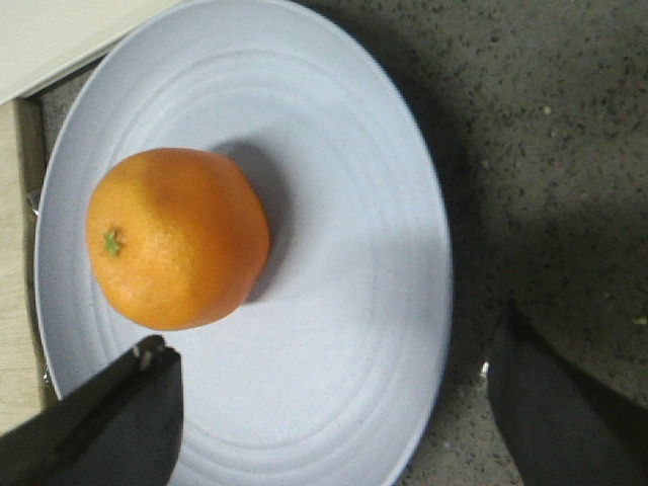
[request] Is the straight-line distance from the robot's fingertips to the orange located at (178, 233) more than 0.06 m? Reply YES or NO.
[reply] YES
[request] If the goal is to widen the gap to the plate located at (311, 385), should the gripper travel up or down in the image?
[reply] up
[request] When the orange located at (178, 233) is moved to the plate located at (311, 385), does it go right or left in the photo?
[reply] right
